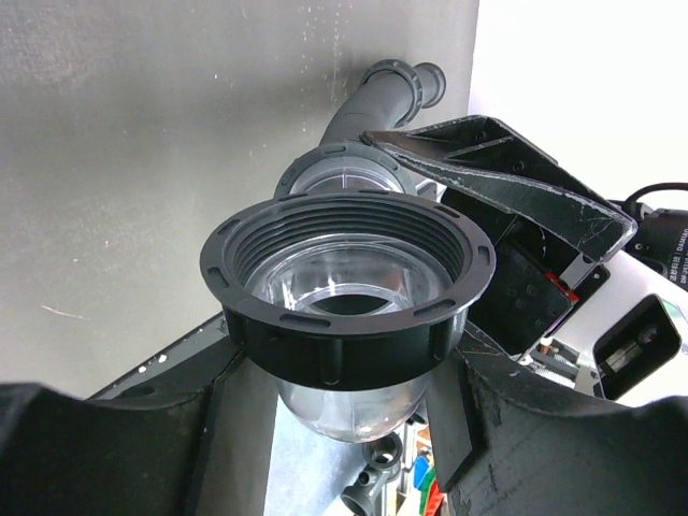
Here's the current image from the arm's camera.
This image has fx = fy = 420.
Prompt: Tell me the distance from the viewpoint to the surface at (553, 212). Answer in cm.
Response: roughly 18.6 cm

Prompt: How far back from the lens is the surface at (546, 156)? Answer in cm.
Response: roughly 20.6 cm

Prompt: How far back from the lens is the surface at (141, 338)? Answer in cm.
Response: roughly 31.4 cm

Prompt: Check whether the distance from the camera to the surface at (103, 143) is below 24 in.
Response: yes

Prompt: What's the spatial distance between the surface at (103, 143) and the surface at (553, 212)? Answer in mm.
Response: roughly 257 mm

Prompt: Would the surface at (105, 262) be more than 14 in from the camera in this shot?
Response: no

